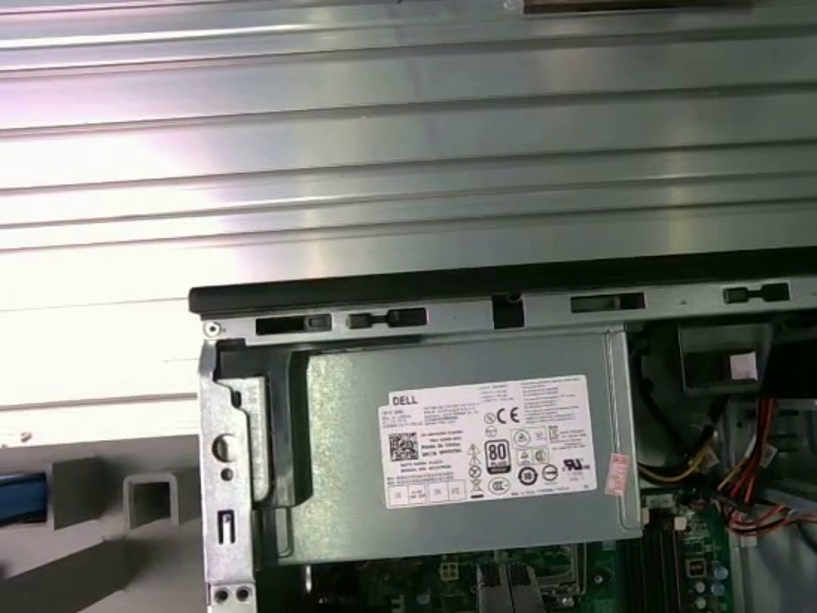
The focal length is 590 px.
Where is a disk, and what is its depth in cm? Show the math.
Pixel: (17, 482)
Endpoints: (21, 475), (21, 524)
Size in the image = 524 − 475 = 49 px
True size ≈ 2.6 cm
Depth = focal length × true size / size in the image = 590 × 2.6 / 49 = 31.3 cm
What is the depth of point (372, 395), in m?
0.215
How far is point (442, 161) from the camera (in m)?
0.384
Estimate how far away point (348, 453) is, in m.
0.214
